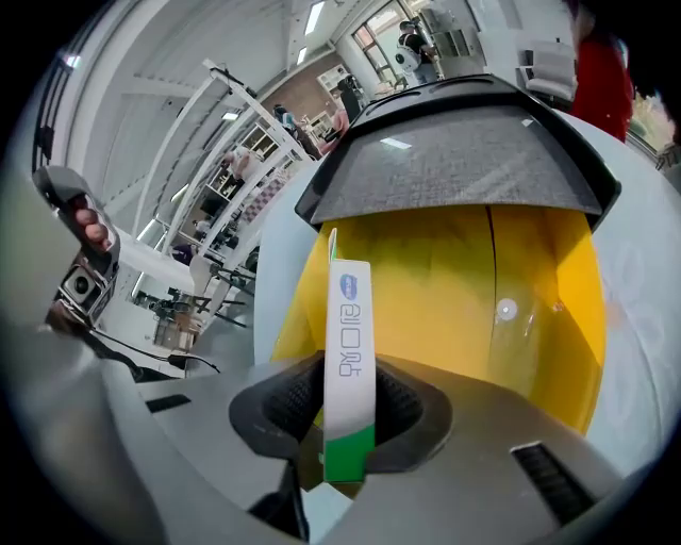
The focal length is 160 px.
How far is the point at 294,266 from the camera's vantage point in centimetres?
26.3

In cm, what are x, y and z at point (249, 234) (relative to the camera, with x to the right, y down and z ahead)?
(-117.8, -50.6, 181.2)

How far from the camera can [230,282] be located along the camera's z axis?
4.358 feet

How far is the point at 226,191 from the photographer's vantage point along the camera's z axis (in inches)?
196.09

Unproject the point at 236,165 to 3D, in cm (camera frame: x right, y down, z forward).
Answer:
(-168.1, -172.6, 196.1)

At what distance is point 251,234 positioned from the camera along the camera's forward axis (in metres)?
1.760

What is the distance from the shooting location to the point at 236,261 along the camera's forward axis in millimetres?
1830

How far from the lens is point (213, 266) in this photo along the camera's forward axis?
1218 millimetres

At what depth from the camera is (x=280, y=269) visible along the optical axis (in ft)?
0.915

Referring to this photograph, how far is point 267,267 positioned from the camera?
30.5 centimetres

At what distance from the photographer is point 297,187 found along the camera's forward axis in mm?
439
